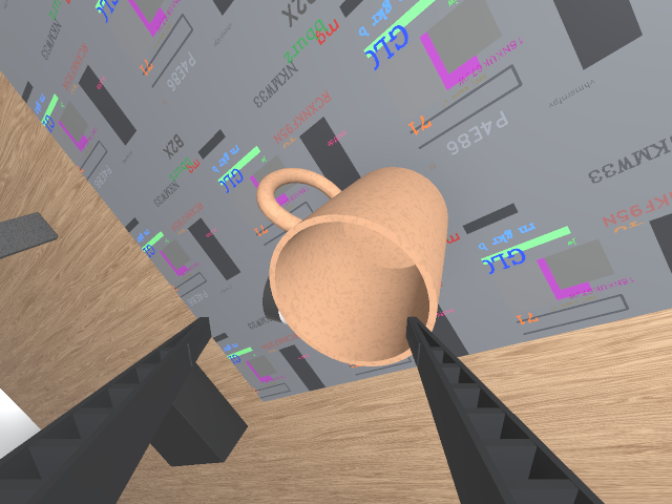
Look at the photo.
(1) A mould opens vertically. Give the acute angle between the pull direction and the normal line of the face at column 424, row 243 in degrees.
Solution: Approx. 90°.
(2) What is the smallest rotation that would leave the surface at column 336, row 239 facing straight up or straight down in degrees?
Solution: Approx. 89°.
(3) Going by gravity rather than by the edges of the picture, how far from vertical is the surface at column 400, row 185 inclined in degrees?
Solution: Approx. 1°.
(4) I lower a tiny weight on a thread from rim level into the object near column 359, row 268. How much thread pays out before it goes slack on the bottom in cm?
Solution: Approx. 10.5 cm.
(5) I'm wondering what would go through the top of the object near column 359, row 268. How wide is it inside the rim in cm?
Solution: Approx. 7.8 cm.
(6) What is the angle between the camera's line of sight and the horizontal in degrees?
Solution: Approx. 57°.
